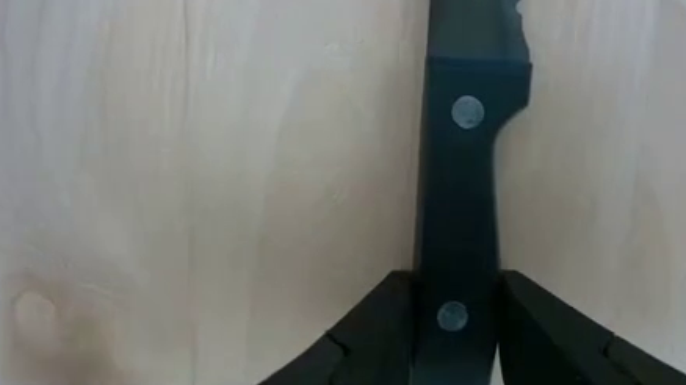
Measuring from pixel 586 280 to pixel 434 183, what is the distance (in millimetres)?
42

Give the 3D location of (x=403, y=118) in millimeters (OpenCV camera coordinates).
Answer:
(13, -15, 103)

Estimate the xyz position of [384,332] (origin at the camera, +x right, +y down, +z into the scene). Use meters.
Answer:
(0.006, 0.021, 0.074)

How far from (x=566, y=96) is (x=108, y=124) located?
95 millimetres

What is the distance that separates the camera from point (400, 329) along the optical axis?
78 millimetres

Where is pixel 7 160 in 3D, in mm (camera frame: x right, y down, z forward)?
(-71, -7, 117)

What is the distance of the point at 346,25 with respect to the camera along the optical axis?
0.335 ft

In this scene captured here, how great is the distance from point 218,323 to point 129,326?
21 millimetres

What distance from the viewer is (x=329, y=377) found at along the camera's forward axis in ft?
0.203

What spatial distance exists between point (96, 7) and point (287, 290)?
0.070 metres

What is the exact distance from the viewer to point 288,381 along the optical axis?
2.42 inches

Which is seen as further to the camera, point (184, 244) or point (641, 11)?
point (184, 244)

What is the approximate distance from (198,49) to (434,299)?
6.9 cm

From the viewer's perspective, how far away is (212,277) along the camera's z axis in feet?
0.376

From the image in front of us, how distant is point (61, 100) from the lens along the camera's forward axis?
113 mm

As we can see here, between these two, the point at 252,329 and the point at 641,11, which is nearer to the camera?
the point at 641,11

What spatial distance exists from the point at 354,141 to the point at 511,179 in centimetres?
3.3

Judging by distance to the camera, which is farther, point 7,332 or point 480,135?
point 7,332

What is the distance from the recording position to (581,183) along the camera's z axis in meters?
0.100

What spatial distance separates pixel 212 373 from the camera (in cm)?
11.8

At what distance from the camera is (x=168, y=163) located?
0.367 ft
